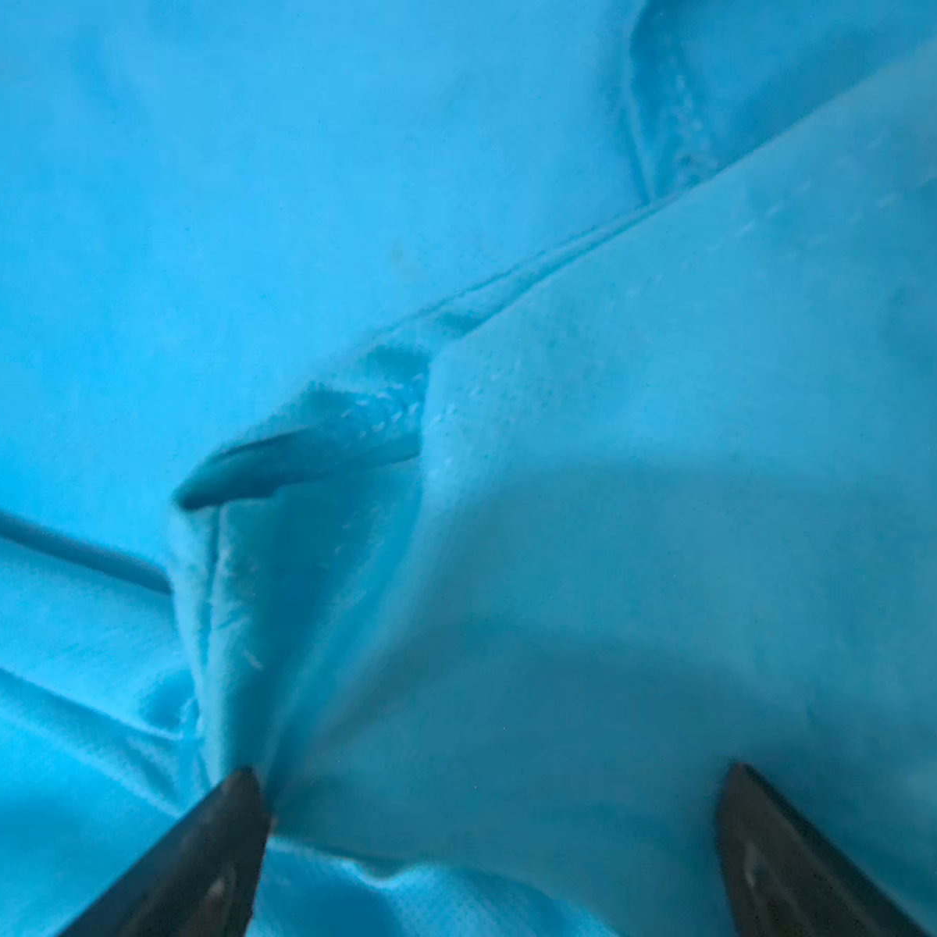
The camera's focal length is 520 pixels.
[INFO] gripper lateral delta to the blue fabric seen at x=693, y=505: 37 mm right
[INFO] Wrist-cam up/down from the gripper's centerline toward the blue fabric seen at x=693, y=505: up
[INFO] forward fingertip travel left to the blue fabric seen at x=693, y=505: 19 mm
